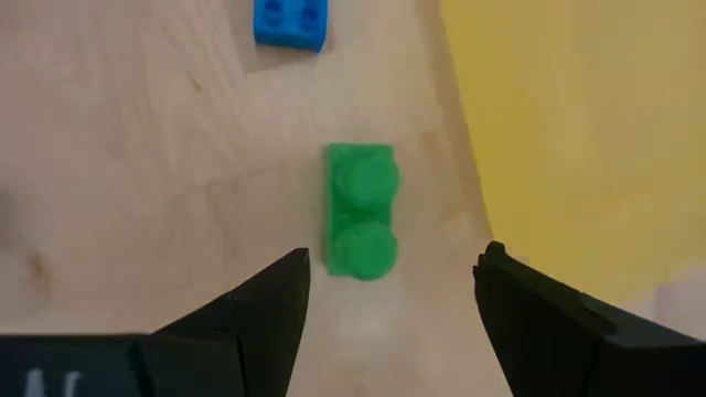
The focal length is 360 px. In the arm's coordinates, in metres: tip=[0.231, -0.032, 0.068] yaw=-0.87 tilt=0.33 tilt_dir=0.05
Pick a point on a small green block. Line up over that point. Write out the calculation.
Small green block: at (360, 210)
Going straight down, the gripper lands at: (359, 235)
Gap right in the picture ≈ 0.003 m
Gap up in the picture ≈ 0.009 m
Picture right, in the arm's axes = (cos(yaw), sin(yaw)) = (cos(-0.87), sin(-0.87)) = (0.645, -0.764)
Picture up, in the arm's axes = (-sin(yaw), cos(yaw)) = (0.764, 0.645)
Move = gap right · picture right + gap up · picture up = 0.003 · (0.645, -0.764) + 0.009 · (0.764, 0.645) = (0.009, 0.004) m
New position = tip + move = (0.231, -0.032) + (0.009, 0.004) = (0.240, -0.028) m
Length of the move = √(0.009² + 0.004²) = 0.010 m
Lined up to begin with (within 0.02 m)? 0.010 < 0.02, so yes
